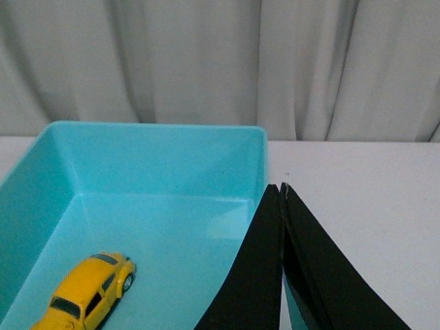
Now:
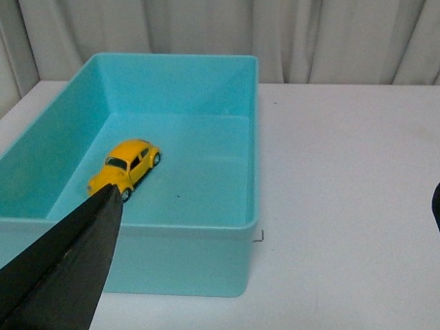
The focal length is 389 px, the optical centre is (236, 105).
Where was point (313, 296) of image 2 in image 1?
out of view
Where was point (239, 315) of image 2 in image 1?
out of view
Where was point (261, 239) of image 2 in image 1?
hidden
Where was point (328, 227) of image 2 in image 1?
hidden
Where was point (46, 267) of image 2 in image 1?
on the gripper
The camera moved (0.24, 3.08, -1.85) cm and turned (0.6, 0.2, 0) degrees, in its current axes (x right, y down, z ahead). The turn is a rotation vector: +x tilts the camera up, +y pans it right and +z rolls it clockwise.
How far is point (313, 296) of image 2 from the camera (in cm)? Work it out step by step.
Same point in image 1: out of view, so can't triangulate
Estimated depth ≈ 35.0 cm
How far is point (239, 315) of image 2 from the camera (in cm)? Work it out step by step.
Same point in image 1: out of view, so can't triangulate
Estimated depth ≈ 33.3 cm
